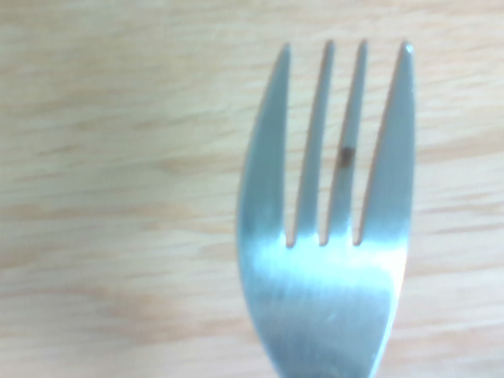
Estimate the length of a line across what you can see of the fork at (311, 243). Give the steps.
True size ≈ 2.8 cm
Opposite edges: (237, 239), (406, 249)
Size in the image = √((406 − 237)² + (249 − 239)²) = 169 px
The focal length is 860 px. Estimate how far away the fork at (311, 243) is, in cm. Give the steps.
Depth = focal length × true size ÷ size in the image = 860 × 2.8 ÷ 169 = 14.2 cm
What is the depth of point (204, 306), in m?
0.19
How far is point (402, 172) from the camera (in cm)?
14.9
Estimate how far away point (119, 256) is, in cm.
19.1
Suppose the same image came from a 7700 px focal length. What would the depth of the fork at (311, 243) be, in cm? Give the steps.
Depth = focal length × true size ÷ size in the image = 7700 × 2.8 ÷ 169 = 127.6 cm
